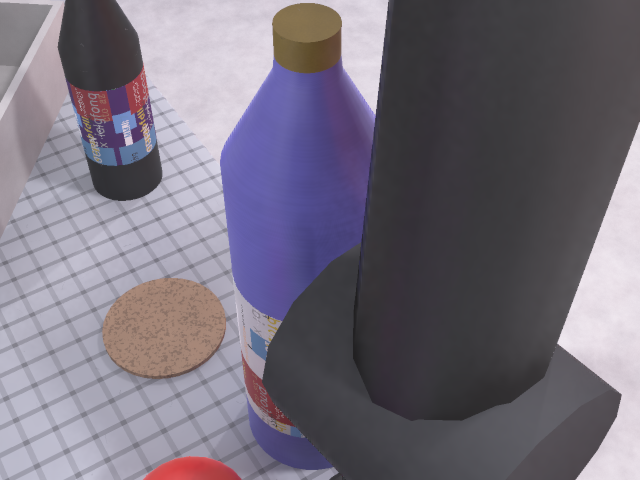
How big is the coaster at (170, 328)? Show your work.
Physical size ~ 9.0 cm
Endpoints: (103, 328), (225, 328)
Apparent size = 225 - 103 = 122 px
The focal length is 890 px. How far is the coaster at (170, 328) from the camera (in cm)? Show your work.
Depth = focal length * physical size / apparent size = 890 * 9.0 / 122 = 65.7 cm
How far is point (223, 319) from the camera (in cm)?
66.2
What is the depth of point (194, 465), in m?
0.513
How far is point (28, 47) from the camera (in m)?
0.858
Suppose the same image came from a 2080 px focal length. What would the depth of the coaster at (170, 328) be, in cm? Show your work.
Depth = focal length * physical size / apparent size = 2080 * 9.0 / 122 = 153.4 cm
